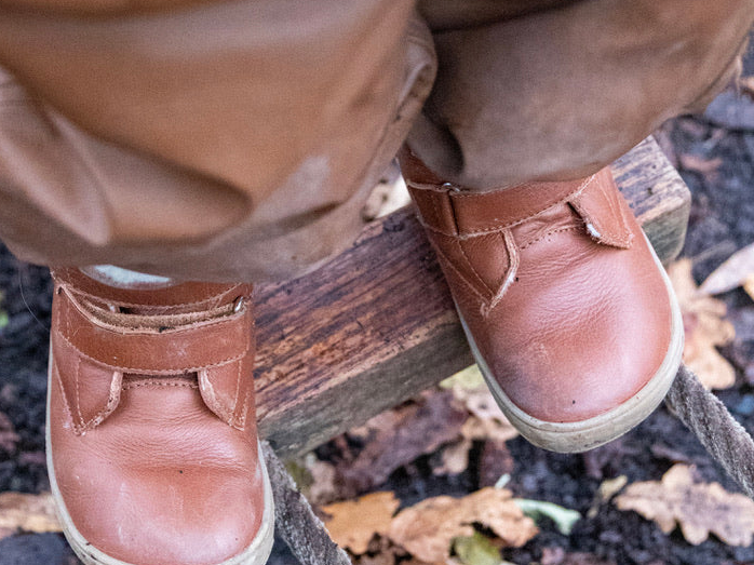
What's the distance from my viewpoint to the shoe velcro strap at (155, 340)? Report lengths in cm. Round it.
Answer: Approx. 44 cm
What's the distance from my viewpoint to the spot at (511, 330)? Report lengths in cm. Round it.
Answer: Approx. 47 cm
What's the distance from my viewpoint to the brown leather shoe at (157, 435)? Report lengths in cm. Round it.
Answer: Approx. 45 cm
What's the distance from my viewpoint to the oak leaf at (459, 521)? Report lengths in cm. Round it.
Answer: Approx. 58 cm
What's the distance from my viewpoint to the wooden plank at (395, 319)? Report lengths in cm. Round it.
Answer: Approx. 50 cm
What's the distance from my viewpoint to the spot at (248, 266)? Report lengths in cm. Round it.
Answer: Approx. 36 cm
